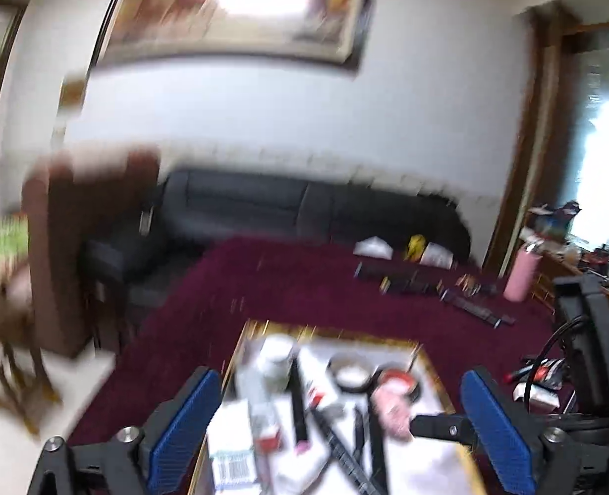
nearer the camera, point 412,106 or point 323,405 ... point 323,405
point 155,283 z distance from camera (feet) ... 3.9
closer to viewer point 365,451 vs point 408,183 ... point 365,451
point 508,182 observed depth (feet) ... 5.0
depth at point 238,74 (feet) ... 5.2
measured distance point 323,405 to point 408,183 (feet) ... 5.8
